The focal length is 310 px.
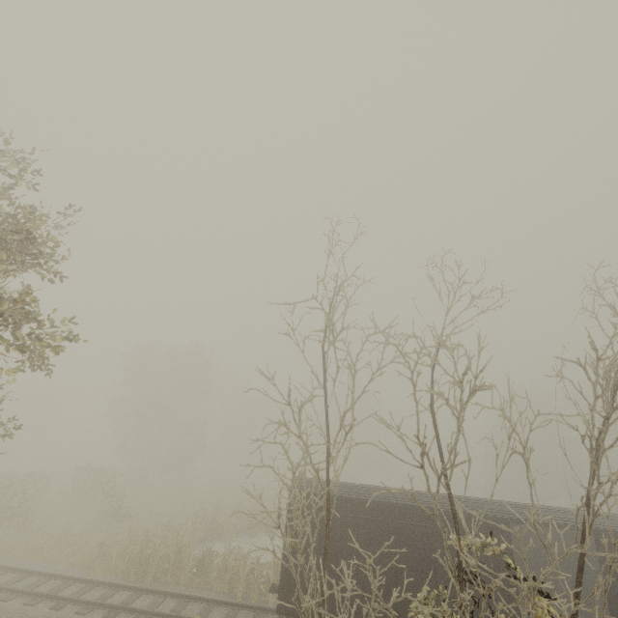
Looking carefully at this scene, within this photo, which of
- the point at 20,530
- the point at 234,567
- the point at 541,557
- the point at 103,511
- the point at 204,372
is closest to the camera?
the point at 541,557

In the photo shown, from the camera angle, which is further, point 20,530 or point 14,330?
point 20,530

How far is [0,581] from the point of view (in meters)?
12.8

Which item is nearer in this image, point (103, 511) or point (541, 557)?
point (541, 557)

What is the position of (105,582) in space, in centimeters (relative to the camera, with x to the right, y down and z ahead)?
(-862, 1161, 1310)

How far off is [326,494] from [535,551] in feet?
42.7

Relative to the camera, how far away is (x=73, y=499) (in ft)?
90.5

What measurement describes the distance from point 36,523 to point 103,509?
3731mm

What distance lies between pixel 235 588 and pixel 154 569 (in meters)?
3.88

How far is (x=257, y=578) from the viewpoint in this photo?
1355cm

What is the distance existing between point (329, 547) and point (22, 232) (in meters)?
12.7

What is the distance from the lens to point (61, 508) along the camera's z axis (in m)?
23.6

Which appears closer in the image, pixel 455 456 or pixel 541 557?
pixel 455 456

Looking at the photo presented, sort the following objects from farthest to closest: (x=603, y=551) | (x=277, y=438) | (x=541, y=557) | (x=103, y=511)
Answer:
(x=277, y=438) > (x=103, y=511) > (x=541, y=557) > (x=603, y=551)

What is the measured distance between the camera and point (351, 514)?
11.4m

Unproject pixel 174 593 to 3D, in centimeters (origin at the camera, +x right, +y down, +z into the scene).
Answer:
(-559, 1180, 1282)

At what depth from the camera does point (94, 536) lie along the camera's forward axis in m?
18.9
